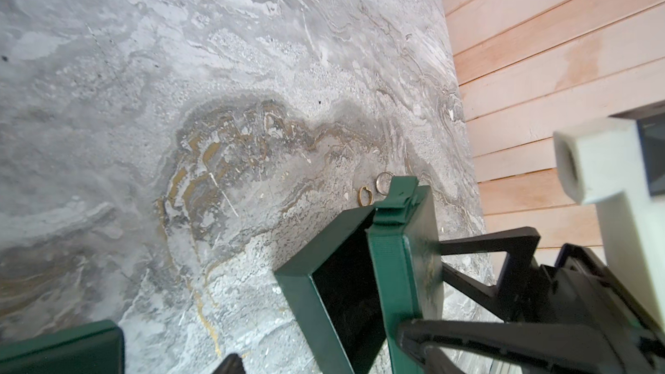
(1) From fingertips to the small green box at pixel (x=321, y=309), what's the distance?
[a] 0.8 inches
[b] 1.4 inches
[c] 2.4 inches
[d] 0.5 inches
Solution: [c]
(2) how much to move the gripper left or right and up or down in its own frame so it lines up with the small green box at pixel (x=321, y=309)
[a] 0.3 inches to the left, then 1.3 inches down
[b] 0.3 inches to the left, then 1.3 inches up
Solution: [a]
